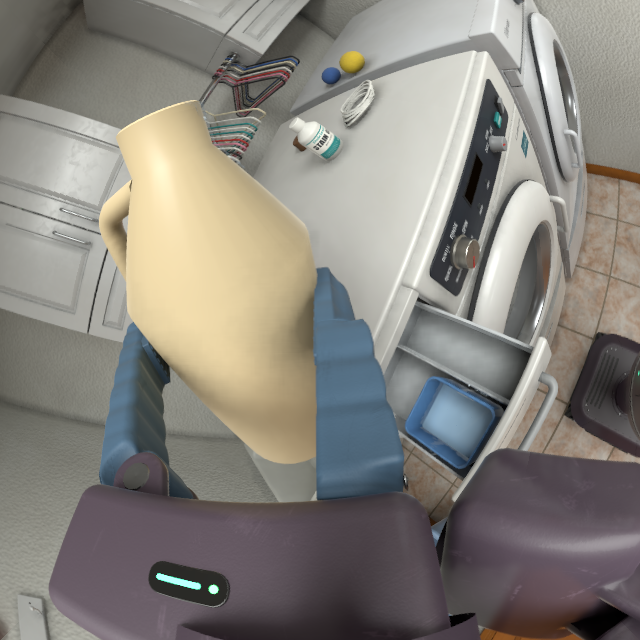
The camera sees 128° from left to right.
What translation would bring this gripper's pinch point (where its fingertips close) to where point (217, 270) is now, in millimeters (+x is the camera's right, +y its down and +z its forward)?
(-40, -2, -82)

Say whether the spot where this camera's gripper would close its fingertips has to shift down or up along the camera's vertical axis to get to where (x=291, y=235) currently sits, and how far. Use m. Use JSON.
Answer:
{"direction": "up", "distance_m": 0.023}

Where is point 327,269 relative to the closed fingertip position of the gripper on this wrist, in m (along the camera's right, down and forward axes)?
(0.006, -0.013, -0.015)

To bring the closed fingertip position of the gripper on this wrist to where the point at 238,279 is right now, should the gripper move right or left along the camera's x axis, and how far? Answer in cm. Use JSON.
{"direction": "left", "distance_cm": 3.2}

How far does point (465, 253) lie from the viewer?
12.64 inches

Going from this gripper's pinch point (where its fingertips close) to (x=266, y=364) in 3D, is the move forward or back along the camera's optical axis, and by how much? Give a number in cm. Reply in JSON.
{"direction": "back", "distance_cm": 5.0}

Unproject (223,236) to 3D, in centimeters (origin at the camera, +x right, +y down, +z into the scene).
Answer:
(-4.0, -3.4, 11.0)

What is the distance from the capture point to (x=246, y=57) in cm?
67.8

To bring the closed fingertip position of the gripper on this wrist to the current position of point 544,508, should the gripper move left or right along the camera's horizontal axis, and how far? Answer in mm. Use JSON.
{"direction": "right", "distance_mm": 56}

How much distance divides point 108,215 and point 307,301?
13.9cm

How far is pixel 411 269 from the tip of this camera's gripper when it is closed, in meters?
0.182

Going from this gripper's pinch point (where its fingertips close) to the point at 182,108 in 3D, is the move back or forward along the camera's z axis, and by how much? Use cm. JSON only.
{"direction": "back", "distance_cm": 10.4}

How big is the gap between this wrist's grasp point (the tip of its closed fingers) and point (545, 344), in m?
0.214

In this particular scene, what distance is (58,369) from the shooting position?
2.794ft

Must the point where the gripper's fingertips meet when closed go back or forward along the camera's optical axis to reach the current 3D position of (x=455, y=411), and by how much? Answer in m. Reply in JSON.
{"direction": "forward", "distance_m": 0.135}

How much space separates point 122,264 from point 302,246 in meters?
0.138

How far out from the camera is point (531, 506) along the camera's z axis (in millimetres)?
46

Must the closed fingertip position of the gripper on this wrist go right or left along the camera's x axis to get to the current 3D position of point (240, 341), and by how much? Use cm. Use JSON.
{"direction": "left", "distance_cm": 3.5}

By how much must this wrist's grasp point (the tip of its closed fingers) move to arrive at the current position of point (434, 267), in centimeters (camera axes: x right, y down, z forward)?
(14.1, -4.6, 13.4)

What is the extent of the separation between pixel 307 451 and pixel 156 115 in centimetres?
25.1
